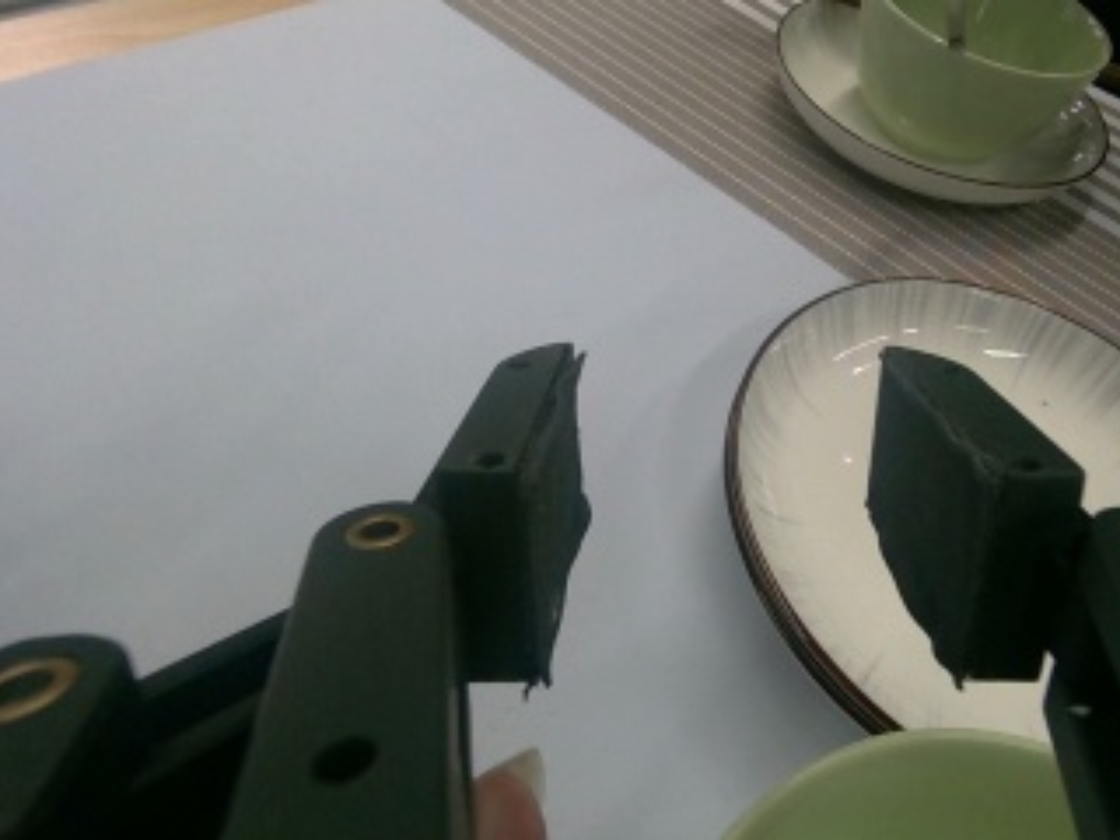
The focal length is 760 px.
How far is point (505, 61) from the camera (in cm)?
38.4
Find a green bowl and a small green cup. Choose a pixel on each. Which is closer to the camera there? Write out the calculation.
Green bowl: pixel (918, 782), depth ≈ 13.1 cm
Small green cup: pixel (964, 96), depth ≈ 33.8 cm
Depths: 13.1 < 33.8
Answer: green bowl
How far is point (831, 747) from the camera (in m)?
0.209
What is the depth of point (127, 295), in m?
0.256
